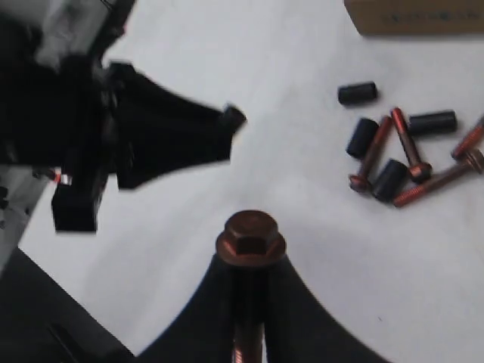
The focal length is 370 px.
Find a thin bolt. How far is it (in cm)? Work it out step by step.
Location: (360, 184)
Opposite edges: (356, 190), (382, 119)
Apparent span = √((382 - 356)² + (190 - 119)²) = 76 px
Real span ≈ 6.9 cm
Depth = focal length · real span / apparent span = 370 · 6.9 / 76 = 33.6 cm
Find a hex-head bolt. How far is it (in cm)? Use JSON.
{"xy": [420, 170], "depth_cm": 28.9}
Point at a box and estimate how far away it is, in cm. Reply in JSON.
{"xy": [373, 17], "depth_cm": 34.5}
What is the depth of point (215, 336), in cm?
7.2
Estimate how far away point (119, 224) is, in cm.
48.2
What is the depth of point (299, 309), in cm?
8.2
